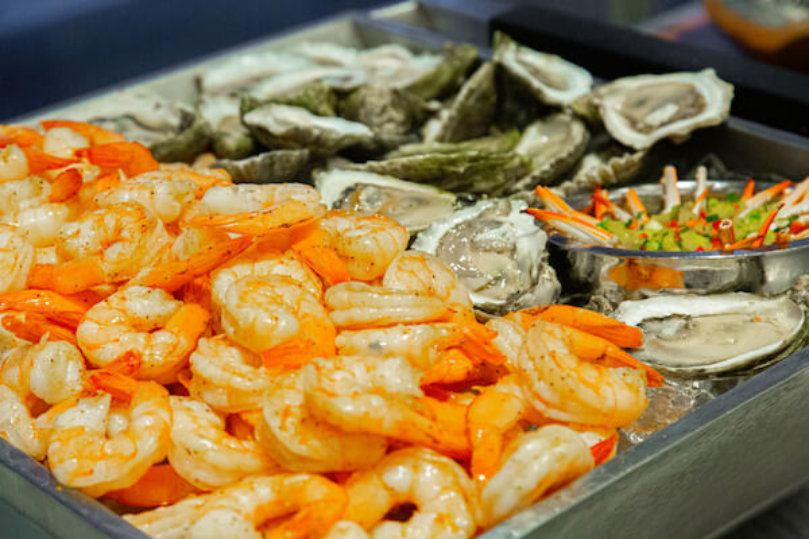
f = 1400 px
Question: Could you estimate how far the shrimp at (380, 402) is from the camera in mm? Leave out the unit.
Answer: 504

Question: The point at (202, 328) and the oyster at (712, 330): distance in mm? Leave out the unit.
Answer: 232

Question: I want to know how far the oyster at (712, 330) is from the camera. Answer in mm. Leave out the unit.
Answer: 640

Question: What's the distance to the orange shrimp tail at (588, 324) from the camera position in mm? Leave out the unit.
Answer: 586

